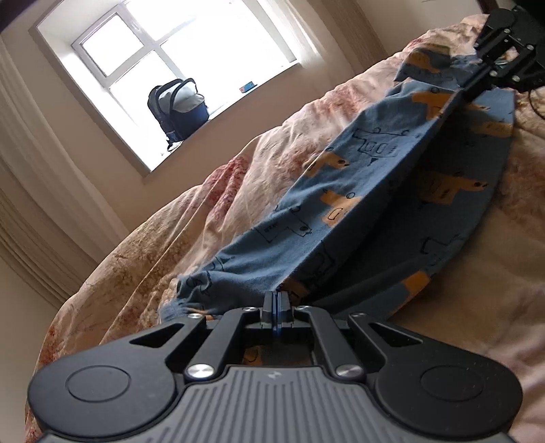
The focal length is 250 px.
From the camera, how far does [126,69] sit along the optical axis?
5.194ft

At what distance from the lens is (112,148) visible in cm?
131.2

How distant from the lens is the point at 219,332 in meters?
0.081

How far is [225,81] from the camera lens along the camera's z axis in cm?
183.8

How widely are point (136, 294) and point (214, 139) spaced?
1.414 meters

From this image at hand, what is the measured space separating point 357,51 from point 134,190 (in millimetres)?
1737

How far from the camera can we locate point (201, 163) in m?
1.556

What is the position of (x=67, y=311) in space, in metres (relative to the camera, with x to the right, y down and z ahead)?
(-0.385, 0.137, 0.334)

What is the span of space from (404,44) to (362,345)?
5.985 ft

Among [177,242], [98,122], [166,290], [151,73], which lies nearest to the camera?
[166,290]

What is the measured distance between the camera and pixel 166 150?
1582 millimetres

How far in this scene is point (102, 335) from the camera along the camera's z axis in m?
0.300

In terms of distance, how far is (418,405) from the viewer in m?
0.043

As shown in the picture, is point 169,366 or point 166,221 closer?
point 169,366

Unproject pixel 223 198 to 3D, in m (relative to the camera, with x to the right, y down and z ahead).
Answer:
(-0.077, -0.058, 0.364)

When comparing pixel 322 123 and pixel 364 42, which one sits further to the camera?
pixel 364 42

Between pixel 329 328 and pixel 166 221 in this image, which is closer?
pixel 329 328

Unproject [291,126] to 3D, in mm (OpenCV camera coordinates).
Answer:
(28, -201, 426)

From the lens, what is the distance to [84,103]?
110.6cm

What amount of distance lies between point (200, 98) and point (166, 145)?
0.417 meters

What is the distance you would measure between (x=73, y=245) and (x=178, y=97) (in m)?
1.257

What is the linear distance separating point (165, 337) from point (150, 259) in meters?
0.325

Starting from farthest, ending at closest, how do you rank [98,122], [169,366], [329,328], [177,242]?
[98,122] → [177,242] → [329,328] → [169,366]
